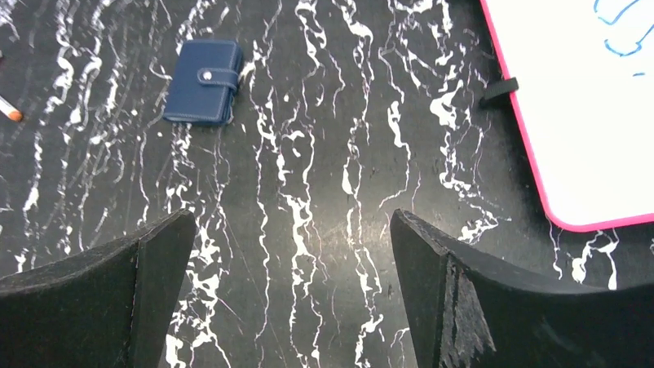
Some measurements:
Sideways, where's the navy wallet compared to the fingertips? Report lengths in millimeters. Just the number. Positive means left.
109
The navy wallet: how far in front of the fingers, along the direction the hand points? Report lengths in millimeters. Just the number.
255
